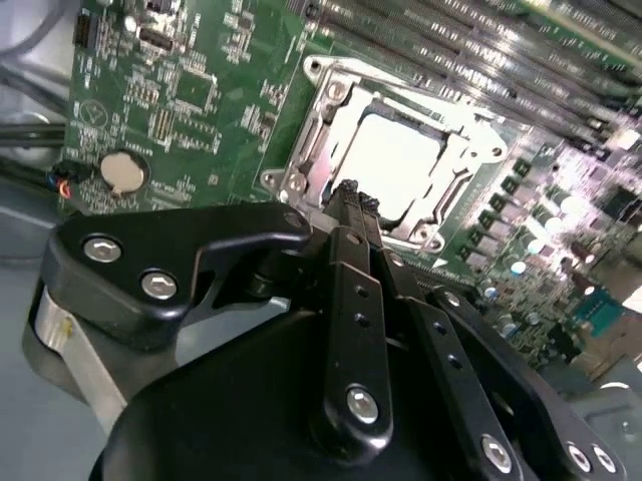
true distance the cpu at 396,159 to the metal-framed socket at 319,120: 3.9 cm
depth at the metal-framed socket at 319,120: 17.5 cm
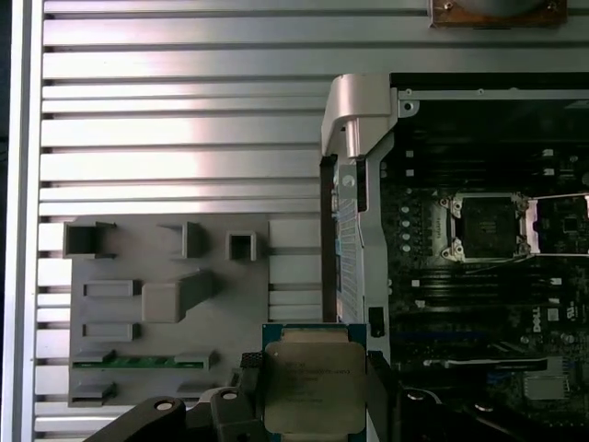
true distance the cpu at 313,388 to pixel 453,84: 21.4 cm
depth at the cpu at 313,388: 15.1 cm
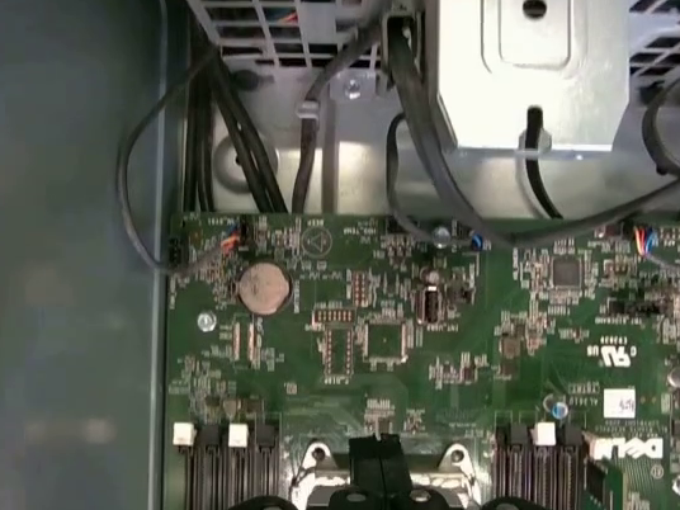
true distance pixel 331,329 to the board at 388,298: 2.6 cm
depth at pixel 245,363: 20.4 cm
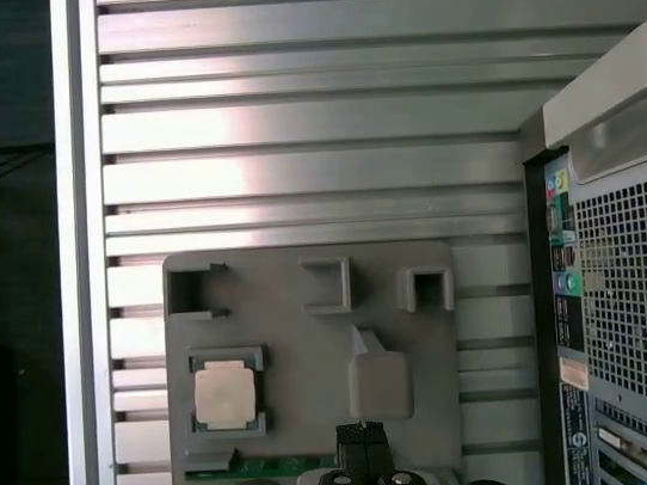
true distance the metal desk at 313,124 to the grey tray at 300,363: 18.3 cm
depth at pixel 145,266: 36.8 cm
